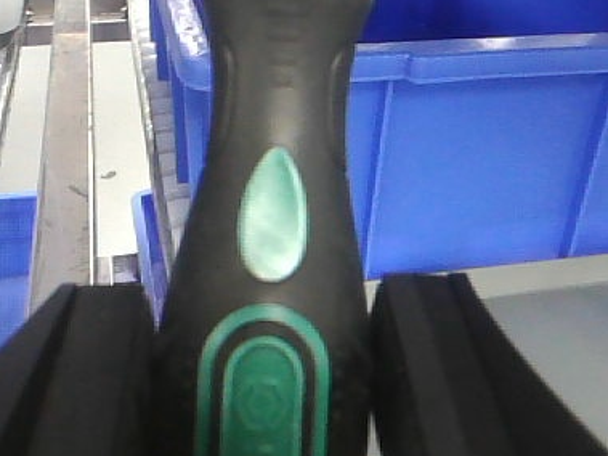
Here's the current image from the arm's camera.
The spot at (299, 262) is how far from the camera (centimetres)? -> Approx. 10cm
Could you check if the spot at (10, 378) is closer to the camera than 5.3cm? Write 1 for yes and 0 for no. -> 0
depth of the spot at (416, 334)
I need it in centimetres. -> Approx. 10cm
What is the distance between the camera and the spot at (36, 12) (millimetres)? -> Approx. 942mm
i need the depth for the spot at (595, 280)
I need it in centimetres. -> Approx. 52cm
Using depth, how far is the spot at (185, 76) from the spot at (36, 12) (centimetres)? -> Approx. 63cm
